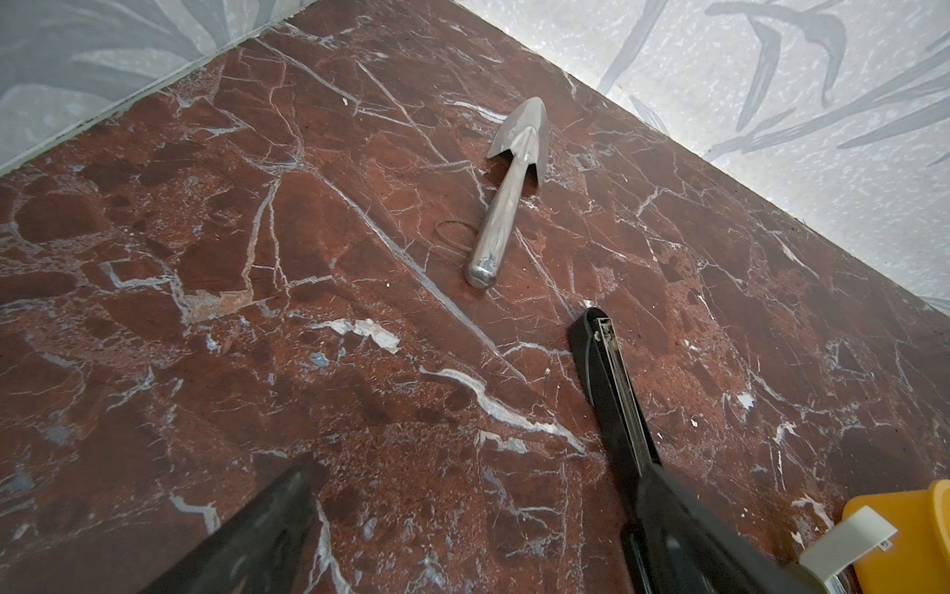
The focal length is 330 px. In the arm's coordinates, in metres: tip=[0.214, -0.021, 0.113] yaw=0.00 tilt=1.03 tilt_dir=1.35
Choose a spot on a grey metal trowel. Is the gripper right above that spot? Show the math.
Grey metal trowel: pixel (522, 132)
Going straight down, the gripper lands at: (400, 496)
Gap right in the picture ~ 0.087 m
Gap up in the picture ~ 0.298 m
Picture right, in the arm's axes = (cos(yaw), sin(yaw)) = (cos(0.00), sin(0.00)) = (1.000, 0.000)
Picture up, in the arm's axes = (-sin(yaw), cos(yaw)) = (0.000, 1.000)
Move = gap right * picture right + gap up * picture up = 0.087 * (1.000, 0.000) + 0.298 * (0.000, 1.000) = (0.087, 0.298) m
Goal = tip + move = (0.214, -0.021) + (0.087, 0.298) = (0.301, 0.277) m
Distance to move = sqrt(0.087**2 + 0.298**2) = 0.310 m
Lined up (within 0.02 m)? 0.310 >= 0.02, so no
